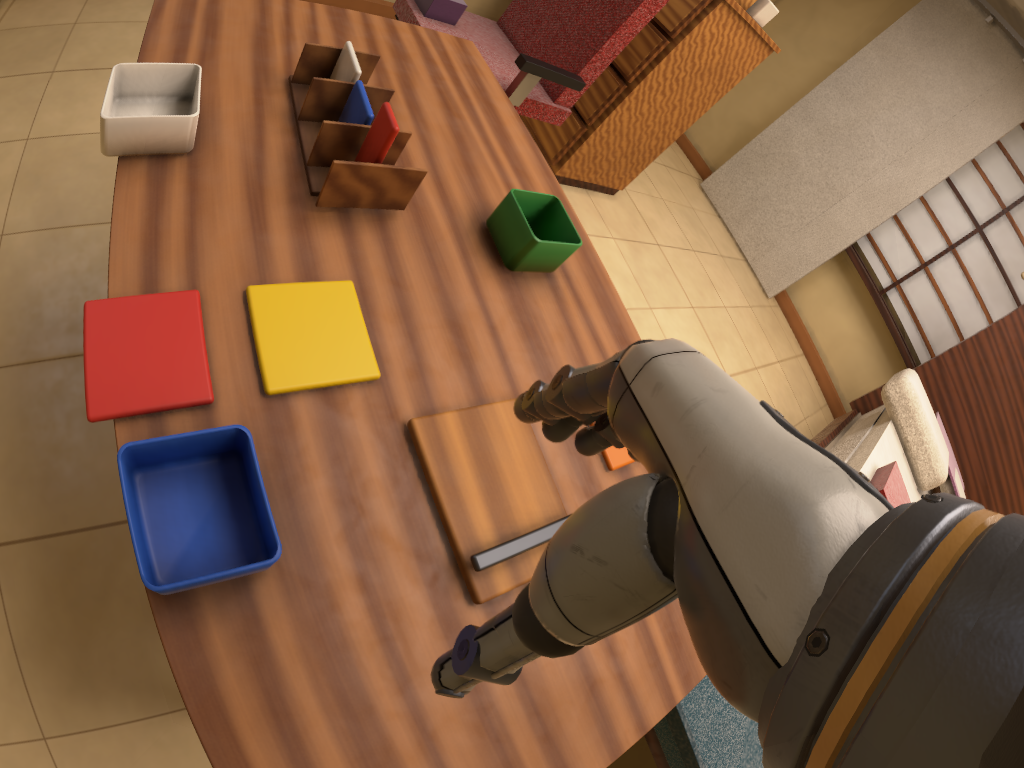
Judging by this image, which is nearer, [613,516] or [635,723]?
[613,516]

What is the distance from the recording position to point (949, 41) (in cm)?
185.6

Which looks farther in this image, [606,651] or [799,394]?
[799,394]

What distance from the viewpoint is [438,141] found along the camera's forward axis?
60.9 cm

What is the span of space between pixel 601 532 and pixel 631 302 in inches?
88.45

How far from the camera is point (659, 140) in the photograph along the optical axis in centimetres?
226.4

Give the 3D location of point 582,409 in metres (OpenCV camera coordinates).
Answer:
(0.024, 0.009, 0.173)

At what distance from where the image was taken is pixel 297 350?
37.2 centimetres

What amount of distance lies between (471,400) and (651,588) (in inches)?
14.63

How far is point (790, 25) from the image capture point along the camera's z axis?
2.944 m

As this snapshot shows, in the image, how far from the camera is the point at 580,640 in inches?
4.23

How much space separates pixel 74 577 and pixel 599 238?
7.838ft

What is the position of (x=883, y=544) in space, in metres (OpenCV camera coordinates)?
(0.052, 0.022, 0.054)

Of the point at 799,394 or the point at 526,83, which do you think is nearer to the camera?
the point at 526,83

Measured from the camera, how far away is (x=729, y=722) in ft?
2.795

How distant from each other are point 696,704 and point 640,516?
1029mm

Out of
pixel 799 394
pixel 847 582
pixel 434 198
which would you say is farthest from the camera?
pixel 799 394

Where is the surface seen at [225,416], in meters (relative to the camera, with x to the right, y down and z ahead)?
(-0.209, 0.024, 0.325)

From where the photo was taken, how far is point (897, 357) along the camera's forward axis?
290.1 centimetres

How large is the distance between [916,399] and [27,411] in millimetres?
3048

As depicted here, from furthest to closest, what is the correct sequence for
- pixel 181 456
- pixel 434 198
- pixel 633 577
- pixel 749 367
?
pixel 749 367, pixel 434 198, pixel 181 456, pixel 633 577

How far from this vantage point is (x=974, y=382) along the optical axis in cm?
195.5

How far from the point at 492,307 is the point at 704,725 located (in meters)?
0.936
